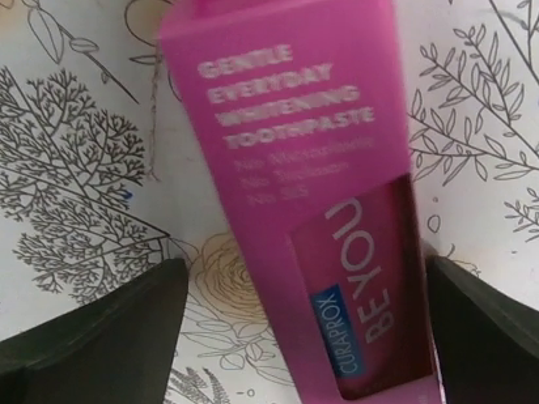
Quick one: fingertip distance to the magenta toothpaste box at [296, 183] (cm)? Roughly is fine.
6 cm.
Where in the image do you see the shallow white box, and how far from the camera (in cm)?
The camera can't see the shallow white box from here.
